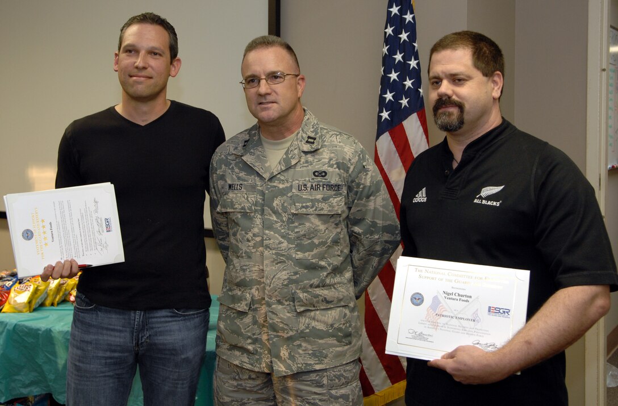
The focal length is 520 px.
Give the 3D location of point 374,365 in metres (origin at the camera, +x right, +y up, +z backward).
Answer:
(0.31, -0.76, -2.42)

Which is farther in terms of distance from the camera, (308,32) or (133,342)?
(308,32)

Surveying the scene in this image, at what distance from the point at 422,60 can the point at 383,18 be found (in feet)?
1.06

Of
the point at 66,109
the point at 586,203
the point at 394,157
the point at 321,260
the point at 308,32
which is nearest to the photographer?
the point at 586,203

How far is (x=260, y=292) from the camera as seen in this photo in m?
1.61

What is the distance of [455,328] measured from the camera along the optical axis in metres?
1.21

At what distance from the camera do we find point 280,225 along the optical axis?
1.62 meters

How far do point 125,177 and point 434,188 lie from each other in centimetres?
99

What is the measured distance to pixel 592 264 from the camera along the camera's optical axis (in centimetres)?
113

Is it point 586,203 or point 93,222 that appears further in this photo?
point 93,222

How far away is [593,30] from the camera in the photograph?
2516 millimetres

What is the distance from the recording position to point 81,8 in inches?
138

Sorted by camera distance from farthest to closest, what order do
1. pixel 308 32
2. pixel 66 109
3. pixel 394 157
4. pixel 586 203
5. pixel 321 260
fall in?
1. pixel 66 109
2. pixel 308 32
3. pixel 394 157
4. pixel 321 260
5. pixel 586 203

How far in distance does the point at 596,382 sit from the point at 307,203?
1935mm

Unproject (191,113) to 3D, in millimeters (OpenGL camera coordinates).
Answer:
(-421, 321, -1848)

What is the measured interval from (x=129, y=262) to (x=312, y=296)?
61 cm

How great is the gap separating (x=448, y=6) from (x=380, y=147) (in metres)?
0.72

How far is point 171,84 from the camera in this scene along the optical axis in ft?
10.4

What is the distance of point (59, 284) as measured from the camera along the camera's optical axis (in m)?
2.74

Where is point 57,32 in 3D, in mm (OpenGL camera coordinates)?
(-1766, 1201, -3633)

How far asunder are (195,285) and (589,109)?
2056mm

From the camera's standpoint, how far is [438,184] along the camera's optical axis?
1.39m

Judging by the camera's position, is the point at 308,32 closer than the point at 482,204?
No
